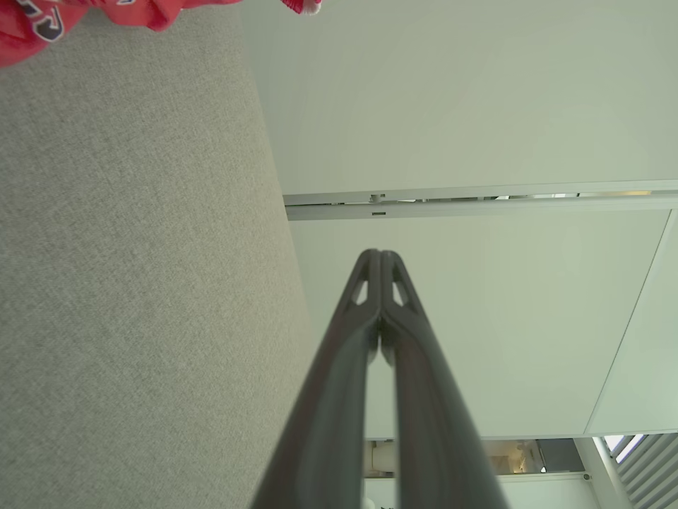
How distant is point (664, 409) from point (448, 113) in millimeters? 1307 mm
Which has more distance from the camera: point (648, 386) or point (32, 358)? point (648, 386)
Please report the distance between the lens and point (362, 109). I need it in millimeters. 740 mm
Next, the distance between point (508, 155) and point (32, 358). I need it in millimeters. 833 mm
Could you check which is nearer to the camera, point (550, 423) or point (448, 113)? point (448, 113)
